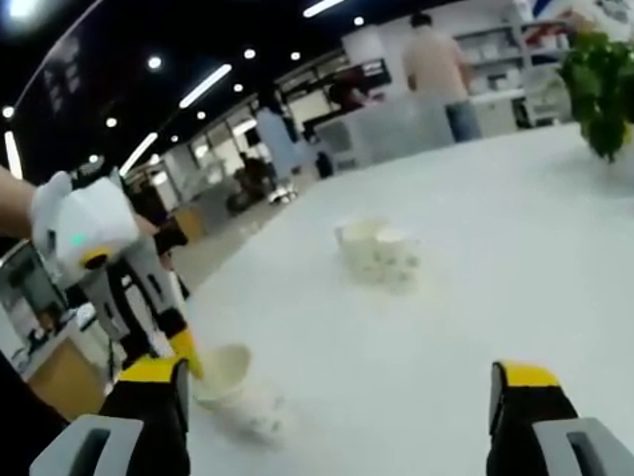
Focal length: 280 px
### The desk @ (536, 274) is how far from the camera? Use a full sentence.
The desk @ (536, 274) appears at a camera distance of 27.7 centimetres.

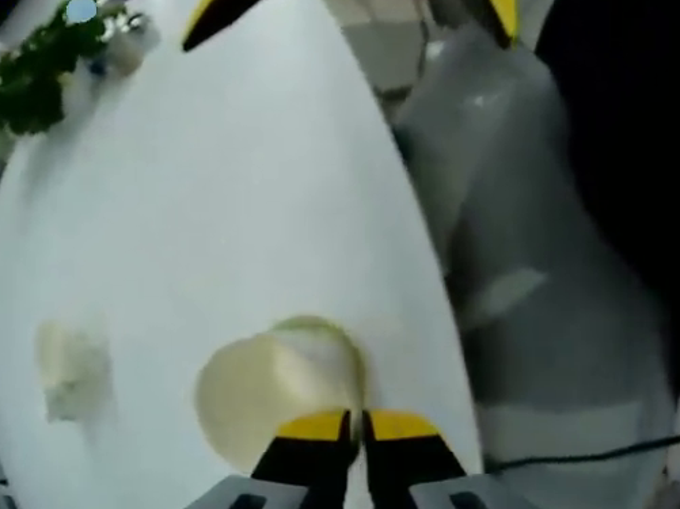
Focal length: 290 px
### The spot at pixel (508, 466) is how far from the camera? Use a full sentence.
The spot at pixel (508, 466) appears at a camera distance of 18.7 centimetres.

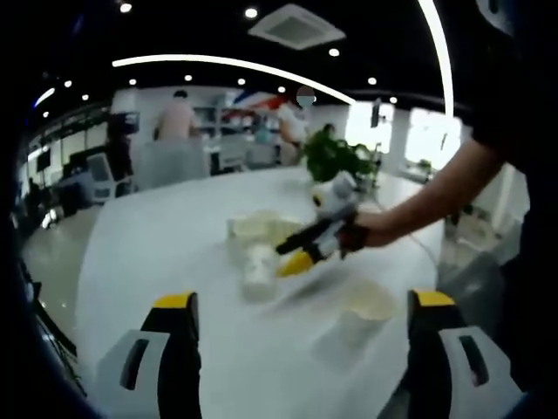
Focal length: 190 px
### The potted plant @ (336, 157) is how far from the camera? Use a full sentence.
The potted plant @ (336, 157) appears at a camera distance of 76.5 centimetres.

